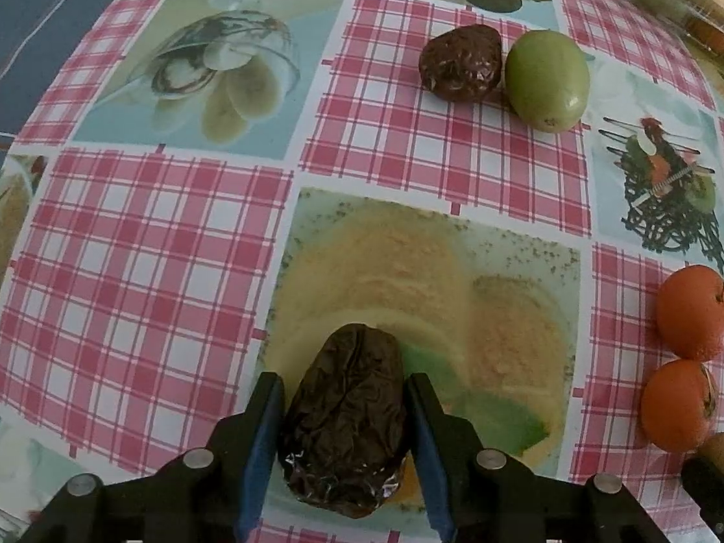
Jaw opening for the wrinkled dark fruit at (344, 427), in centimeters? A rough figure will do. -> 3 centimeters, roughly.
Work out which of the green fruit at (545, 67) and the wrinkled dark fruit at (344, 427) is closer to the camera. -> The wrinkled dark fruit is closer to the camera.
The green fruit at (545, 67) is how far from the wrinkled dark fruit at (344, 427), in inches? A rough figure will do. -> Close to 6 inches.
